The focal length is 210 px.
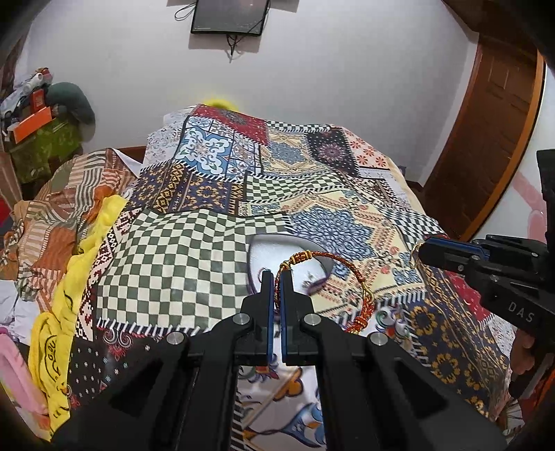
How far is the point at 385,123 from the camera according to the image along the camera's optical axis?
1.437m

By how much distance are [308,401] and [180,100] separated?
1449 millimetres

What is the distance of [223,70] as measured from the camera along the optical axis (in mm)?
1001

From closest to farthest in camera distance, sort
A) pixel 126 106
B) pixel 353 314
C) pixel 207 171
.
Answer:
pixel 353 314
pixel 207 171
pixel 126 106

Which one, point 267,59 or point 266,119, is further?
point 266,119

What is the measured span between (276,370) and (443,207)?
2.154m

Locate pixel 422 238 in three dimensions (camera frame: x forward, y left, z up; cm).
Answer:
(32.8, -26.6, -2.7)

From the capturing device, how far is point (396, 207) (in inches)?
17.48

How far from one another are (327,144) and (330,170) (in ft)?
0.795

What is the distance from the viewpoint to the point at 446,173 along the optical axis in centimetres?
156.0

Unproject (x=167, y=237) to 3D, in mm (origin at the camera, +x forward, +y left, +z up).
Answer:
(252, 144, -18)

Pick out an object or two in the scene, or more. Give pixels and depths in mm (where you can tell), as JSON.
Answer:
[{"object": "purple heart-shaped box", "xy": [295, 243], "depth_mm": 264}, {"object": "wooden door", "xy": [492, 114]}]

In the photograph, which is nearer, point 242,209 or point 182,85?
point 242,209

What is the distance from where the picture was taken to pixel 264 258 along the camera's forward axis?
0.803 feet

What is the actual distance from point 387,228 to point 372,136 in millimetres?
1526

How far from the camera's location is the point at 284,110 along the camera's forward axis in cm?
127.2

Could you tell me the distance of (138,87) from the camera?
2.963 feet

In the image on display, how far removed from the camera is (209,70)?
0.981 metres
